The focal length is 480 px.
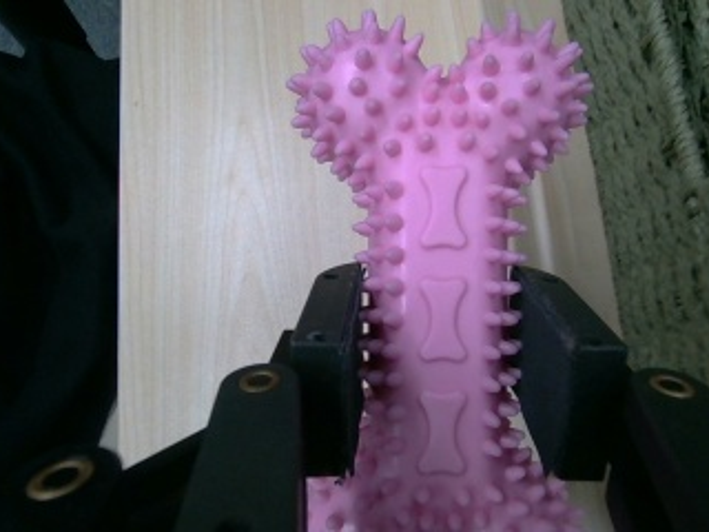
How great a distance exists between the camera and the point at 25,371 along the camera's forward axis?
29.9 centimetres

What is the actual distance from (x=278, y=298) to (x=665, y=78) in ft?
0.613

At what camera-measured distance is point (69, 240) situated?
32.1 centimetres

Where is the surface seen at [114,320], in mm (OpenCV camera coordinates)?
(-149, 34, 308)

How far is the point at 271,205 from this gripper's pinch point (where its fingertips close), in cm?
15.5

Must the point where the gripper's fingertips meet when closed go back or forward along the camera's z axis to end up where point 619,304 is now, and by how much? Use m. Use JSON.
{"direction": "forward", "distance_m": 0.101}

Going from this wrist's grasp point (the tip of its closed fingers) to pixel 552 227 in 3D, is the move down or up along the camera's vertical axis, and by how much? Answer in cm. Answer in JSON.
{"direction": "up", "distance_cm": 2.7}

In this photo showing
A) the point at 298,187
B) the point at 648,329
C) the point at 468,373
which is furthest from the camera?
the point at 298,187

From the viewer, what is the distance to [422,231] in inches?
3.07

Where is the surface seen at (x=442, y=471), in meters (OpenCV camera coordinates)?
(0.014, 0.032, 0.073)

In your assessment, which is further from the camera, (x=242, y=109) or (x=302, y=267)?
(x=242, y=109)

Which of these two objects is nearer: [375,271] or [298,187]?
[375,271]

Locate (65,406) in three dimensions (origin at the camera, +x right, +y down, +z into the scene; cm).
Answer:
(-17.1, 8.3, 29.4)

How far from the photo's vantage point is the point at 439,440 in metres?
0.074

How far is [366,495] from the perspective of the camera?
76 mm

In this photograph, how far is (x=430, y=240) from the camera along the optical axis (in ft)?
0.252

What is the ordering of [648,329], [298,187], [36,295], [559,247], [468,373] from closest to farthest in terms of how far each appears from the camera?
[468,373]
[648,329]
[559,247]
[298,187]
[36,295]

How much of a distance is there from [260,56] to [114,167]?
0.465 ft

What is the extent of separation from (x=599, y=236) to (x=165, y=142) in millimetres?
228

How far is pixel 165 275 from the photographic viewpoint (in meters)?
0.250

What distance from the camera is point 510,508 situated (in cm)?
7.1

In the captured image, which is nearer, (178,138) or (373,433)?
(373,433)

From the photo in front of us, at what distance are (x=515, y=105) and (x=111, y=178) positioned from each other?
1.058 ft

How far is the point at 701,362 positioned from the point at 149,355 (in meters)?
0.237

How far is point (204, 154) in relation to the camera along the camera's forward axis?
0.854ft

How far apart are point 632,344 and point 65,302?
32.1 centimetres

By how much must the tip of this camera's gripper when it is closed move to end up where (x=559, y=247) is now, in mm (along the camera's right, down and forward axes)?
(82, -18, 112)
